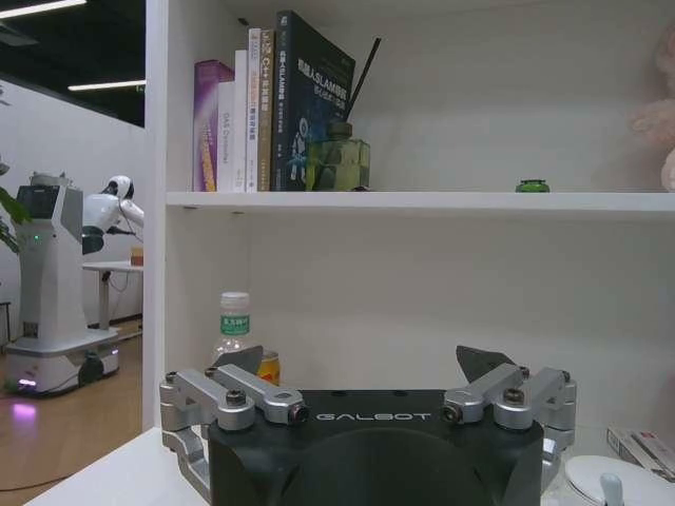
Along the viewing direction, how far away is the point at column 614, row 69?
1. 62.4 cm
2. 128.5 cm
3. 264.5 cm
1. 62.4 cm
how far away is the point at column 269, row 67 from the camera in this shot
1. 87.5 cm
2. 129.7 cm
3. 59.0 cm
3. 59.0 cm
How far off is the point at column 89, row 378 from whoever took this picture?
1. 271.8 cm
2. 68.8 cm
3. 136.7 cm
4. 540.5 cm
1. 271.8 cm
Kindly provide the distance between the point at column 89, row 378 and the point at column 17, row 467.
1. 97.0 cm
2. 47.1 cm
1. 97.0 cm
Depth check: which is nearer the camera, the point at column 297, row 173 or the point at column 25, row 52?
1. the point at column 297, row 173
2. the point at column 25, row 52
1. the point at column 297, row 173
